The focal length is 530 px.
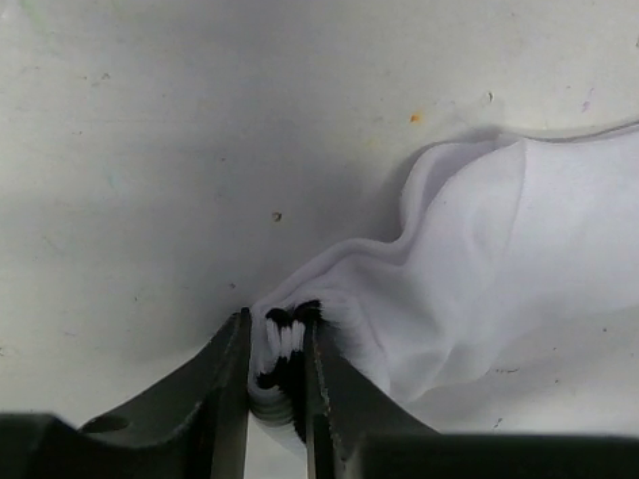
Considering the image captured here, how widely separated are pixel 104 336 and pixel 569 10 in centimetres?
14.5

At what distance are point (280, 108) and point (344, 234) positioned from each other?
0.04 meters

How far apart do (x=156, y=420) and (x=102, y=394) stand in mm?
83

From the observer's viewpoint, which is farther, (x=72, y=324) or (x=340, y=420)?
(x=72, y=324)

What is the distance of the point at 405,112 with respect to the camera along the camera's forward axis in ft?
0.44

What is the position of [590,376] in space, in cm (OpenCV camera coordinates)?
(13.1, 6.7, 25.7)

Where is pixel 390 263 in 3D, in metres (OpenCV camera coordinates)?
(0.020, 0.007, 0.154)

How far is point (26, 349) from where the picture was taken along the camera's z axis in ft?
0.42

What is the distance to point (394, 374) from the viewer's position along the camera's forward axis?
181mm

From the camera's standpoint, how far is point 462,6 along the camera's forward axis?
12.5cm

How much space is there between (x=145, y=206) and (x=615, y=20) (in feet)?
0.43

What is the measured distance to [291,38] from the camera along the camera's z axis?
114 mm

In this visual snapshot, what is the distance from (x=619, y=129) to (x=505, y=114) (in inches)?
1.88

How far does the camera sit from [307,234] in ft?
0.47

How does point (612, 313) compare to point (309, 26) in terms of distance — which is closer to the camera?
point (309, 26)

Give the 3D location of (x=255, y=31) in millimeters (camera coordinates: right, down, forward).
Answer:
(-13, -43, 110)

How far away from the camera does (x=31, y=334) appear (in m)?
0.13

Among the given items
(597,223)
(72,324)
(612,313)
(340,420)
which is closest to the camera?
(340,420)

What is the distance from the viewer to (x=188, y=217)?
0.415 ft

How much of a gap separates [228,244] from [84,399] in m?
0.06

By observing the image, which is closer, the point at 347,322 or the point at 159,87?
the point at 159,87

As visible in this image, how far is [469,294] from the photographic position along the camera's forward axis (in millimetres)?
173

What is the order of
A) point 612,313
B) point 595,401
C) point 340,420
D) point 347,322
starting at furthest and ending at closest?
1. point 595,401
2. point 612,313
3. point 347,322
4. point 340,420
